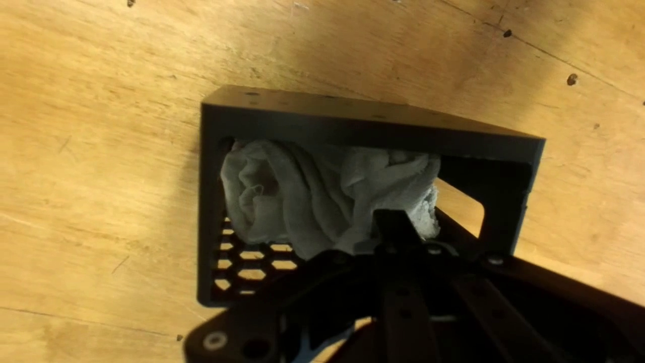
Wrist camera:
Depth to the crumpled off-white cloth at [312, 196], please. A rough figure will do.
~20 cm
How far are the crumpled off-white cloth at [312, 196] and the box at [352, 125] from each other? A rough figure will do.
~7 cm
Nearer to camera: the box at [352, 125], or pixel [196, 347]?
pixel [196, 347]
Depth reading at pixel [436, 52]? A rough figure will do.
~26 cm
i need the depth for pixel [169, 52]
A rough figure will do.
~23 cm
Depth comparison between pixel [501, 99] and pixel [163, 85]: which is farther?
pixel [501, 99]
